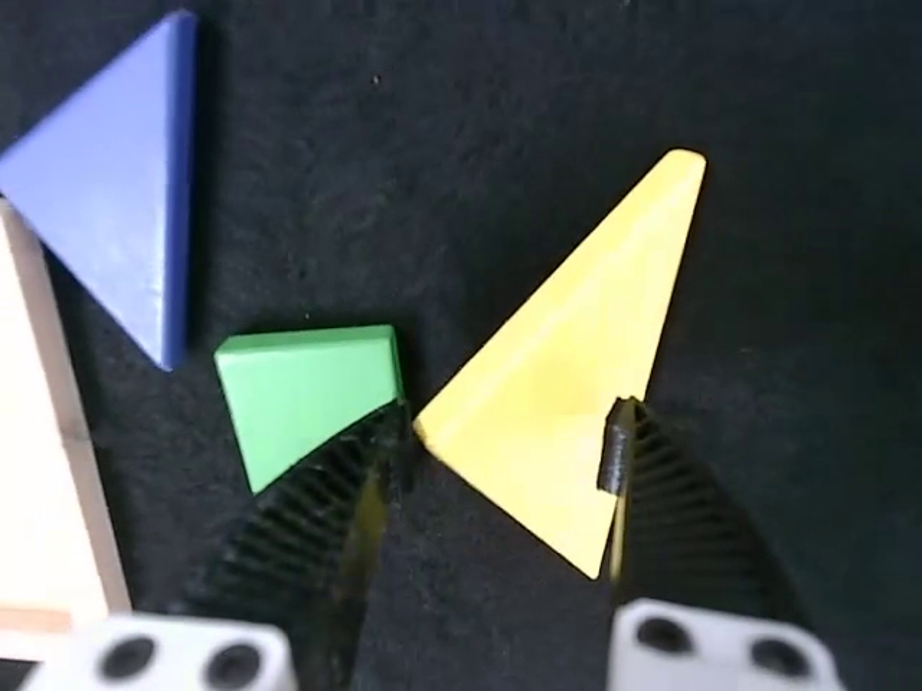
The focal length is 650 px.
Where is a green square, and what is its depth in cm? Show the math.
Pixel: (306, 393)
Endpoints: (230, 418), (398, 371)
Size in pixels = sqrt((398 - 230)**2 + (418 - 371)**2) = 174 px
Real size ~ 3.5 cm
Depth = focal length * real size / size in pixels = 650 * 3.5 / 174 = 13.1 cm
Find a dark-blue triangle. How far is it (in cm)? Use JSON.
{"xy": [121, 173], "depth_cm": 11.1}
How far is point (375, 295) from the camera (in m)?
0.13
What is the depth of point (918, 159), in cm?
11.3
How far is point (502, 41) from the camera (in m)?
0.11
